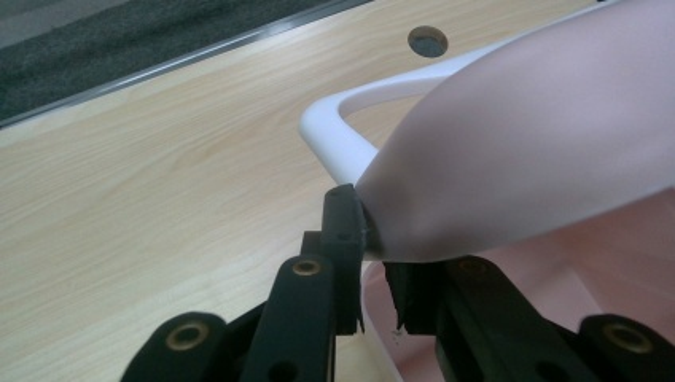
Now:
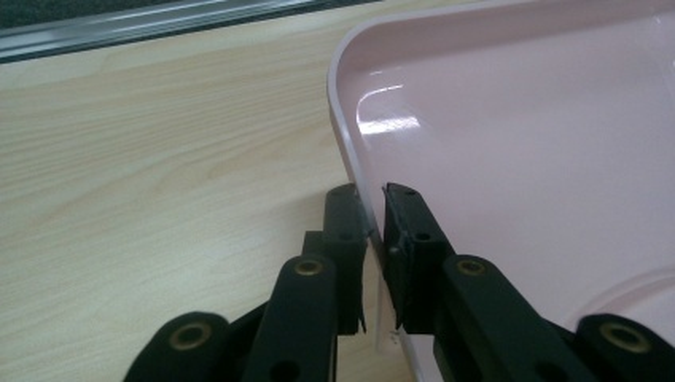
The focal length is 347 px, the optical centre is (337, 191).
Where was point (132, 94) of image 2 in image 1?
[150, 112]
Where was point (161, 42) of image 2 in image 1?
[164, 76]
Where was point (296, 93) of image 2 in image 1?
[258, 93]
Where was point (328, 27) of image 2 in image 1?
[275, 46]
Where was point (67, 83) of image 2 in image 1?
[109, 112]
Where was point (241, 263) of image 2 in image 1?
[234, 205]
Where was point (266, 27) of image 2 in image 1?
[233, 54]
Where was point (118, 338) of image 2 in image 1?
[162, 260]
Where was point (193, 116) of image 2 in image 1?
[191, 119]
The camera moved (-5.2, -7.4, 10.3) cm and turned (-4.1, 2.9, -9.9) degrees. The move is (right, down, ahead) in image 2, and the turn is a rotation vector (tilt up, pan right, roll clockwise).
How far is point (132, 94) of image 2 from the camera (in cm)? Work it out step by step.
Same point in image 1: (150, 112)
Lens distortion: small
With the camera's turn undone = (150, 112) rotated by (4.1, -2.9, 9.9) degrees = (142, 48)
Parallax in y = 48 - 94 = -46 px
Pixels from centre = 48 - 191 = -143 px
Depth = (focal length * move down - pixels from centre * move ahead) / parallax = (347 * (-7.4) - (-143) * 10.3) / (-46) = (-2567.8 - (-1472.9)) / (-46) = -1094.9 / (-46) = 23.8 cm
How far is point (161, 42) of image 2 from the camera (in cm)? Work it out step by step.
Same point in image 1: (164, 76)
Lens distortion: small
With the camera's turn undone = (164, 76) rotated by (4.1, -2.9, 9.9) degrees = (162, 13)
Parallax in y = 13 - 42 = -29 px
Pixels from centre = 13 - 191 = -178 px
Depth = (focal length * move down - pixels from centre * move ahead) / parallax = (347 * (-7.4) - (-178) * 10.3) / (-29) = (-2567.8 - (-1833.4)) / (-29) = -734.4 / (-29) = 25.3 cm
